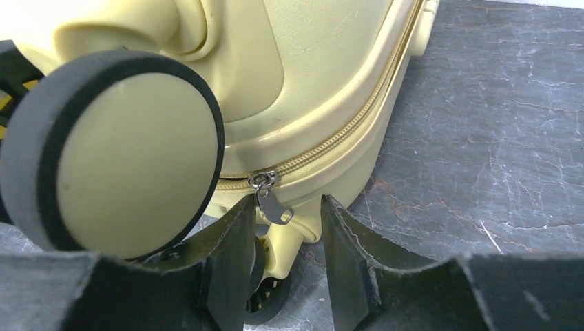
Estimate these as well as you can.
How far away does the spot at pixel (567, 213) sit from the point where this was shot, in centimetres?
Close to 20.6 centimetres.
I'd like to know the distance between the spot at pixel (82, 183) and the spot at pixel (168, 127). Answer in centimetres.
It comes to 2.3 centimetres.
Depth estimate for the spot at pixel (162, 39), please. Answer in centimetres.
The spot at pixel (162, 39) sits about 9.4 centimetres away.
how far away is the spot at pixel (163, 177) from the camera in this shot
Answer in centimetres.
I'd say 7.9 centimetres.
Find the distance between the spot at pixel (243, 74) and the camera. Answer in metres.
0.109 metres or so.
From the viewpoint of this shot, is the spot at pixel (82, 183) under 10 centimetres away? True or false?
true
